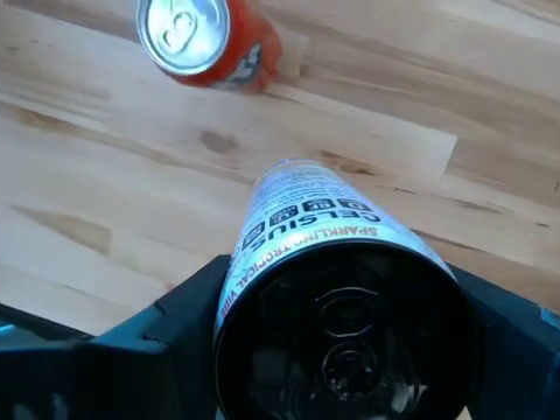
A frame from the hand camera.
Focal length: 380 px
Input: Estimate depth: pixel <83, 191>.
Output: 39.5 cm.
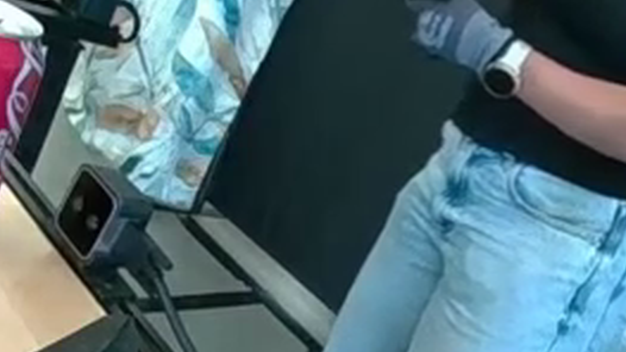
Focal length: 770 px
Input: Estimate depth: pixel <310, 177>.
Output: 239.4 cm.
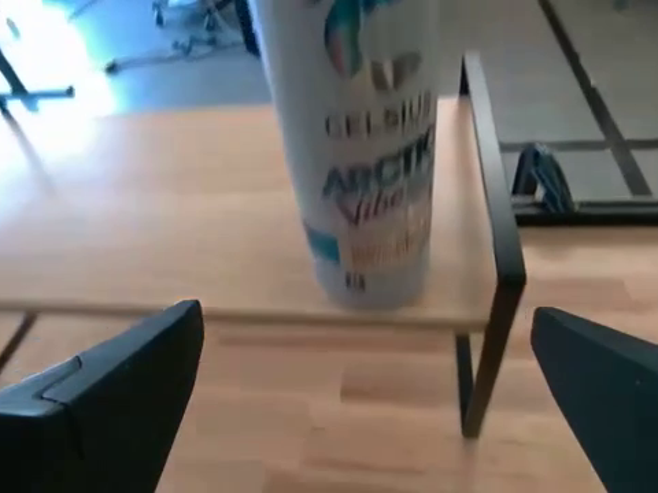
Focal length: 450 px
Input: Estimate depth: pixel <99, 67>.
Output: 301.5 cm.
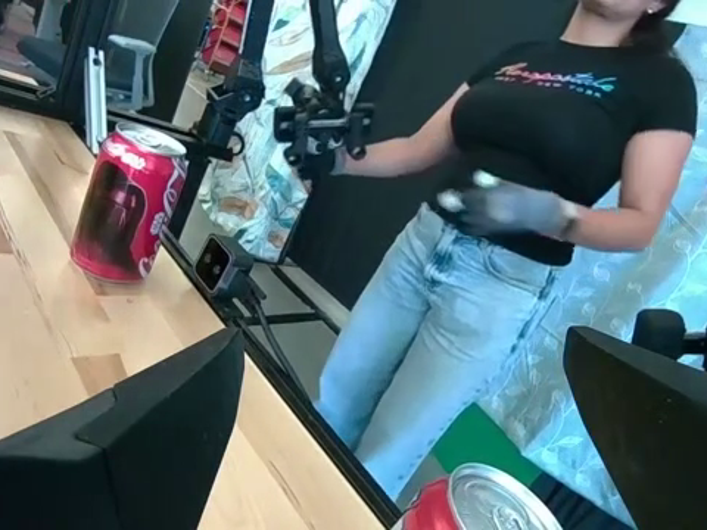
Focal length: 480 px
Input: Estimate depth: pixel <208, 421>.
Output: 8.6 cm.
